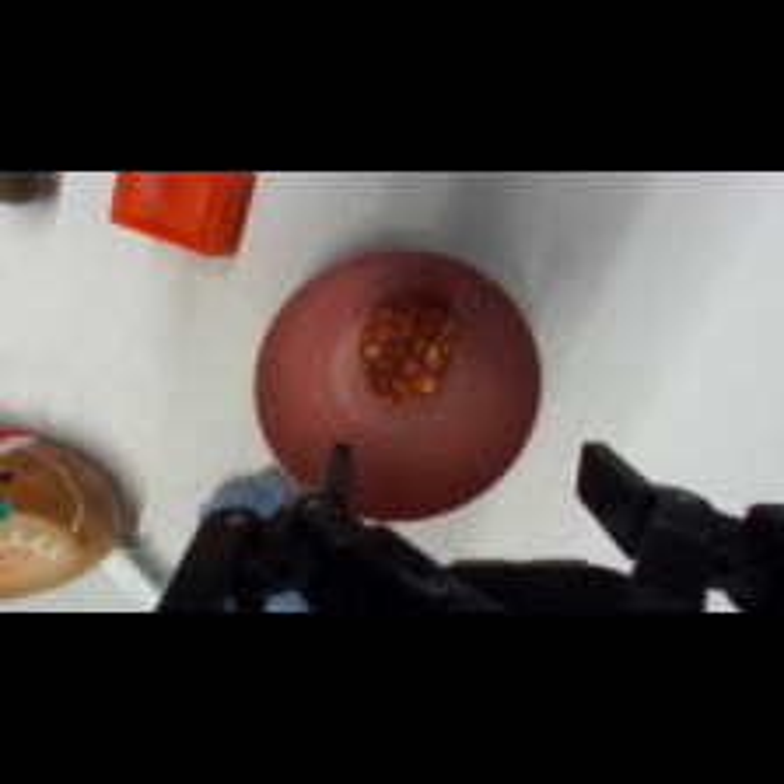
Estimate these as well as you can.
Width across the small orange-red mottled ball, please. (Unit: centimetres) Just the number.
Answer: 6.2
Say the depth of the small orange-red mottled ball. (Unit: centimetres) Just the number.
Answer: 28.2
